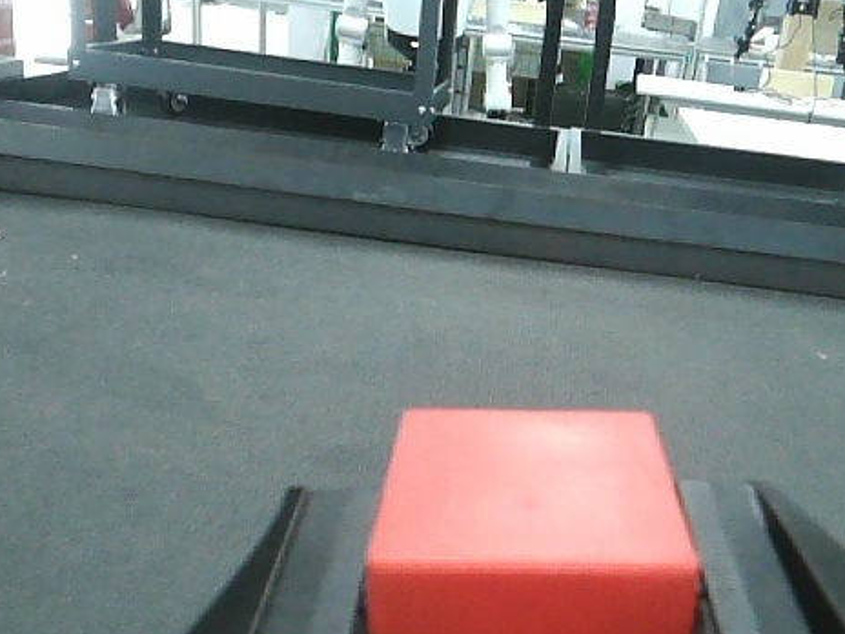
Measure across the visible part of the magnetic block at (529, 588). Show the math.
True size ≈ 3.2 cm
Edges: (368, 588), (696, 588)
Size in the image = 696 - 368 = 328 px
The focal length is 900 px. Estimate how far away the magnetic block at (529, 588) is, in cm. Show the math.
Distance = focal length * true size / size in the image = 900 * 3.2 / 328 = 8.8 cm
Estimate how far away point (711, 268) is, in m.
0.977
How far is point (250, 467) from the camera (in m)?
0.556
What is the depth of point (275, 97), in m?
1.596
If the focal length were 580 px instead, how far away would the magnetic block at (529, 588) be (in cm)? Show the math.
Distance = focal length * true size / size in the image = 580 * 3.2 / 328 = 5.7 cm
